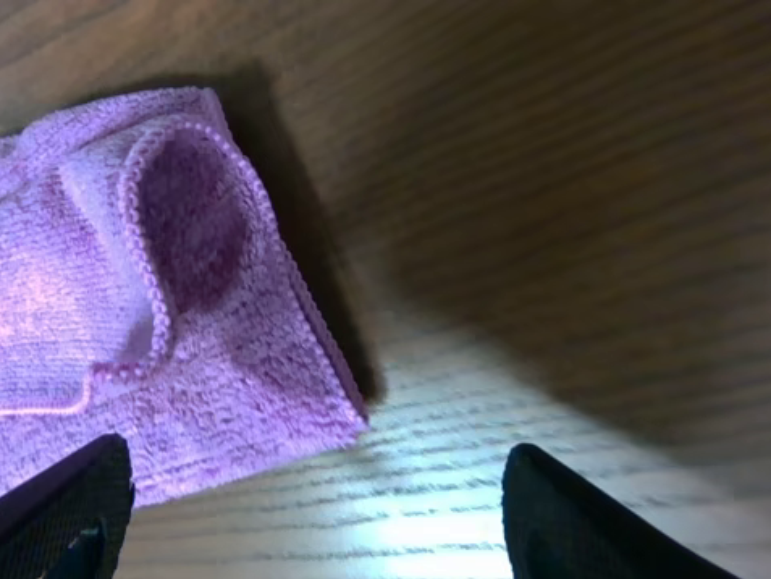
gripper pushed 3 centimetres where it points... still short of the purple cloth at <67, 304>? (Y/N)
Y
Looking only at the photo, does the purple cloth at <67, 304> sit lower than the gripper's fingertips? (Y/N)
N
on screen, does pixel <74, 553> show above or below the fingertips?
below
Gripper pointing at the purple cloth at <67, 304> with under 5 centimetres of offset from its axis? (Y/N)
N
